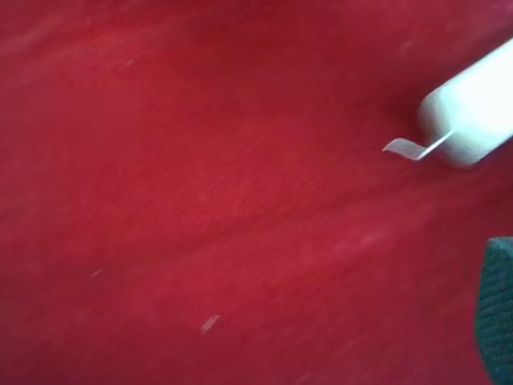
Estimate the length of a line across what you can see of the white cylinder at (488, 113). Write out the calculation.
Real size ≈ 4.9 cm
Edge pixels: (461, 72), (507, 141)
Size in pixels = √((507 − 461)² + (141 − 72)²) = 83 px
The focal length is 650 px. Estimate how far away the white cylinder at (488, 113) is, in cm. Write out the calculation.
Depth = focal length × real size / size in pixels = 650 × 4.9 / 83 = 38.4 cm
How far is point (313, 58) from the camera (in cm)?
43.3
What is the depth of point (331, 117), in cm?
41.4
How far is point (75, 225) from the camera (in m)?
0.362
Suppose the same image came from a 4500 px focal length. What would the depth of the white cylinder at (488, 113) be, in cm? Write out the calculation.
Depth = focal length × real size / size in pixels = 4500 × 4.9 / 83 = 265.7 cm
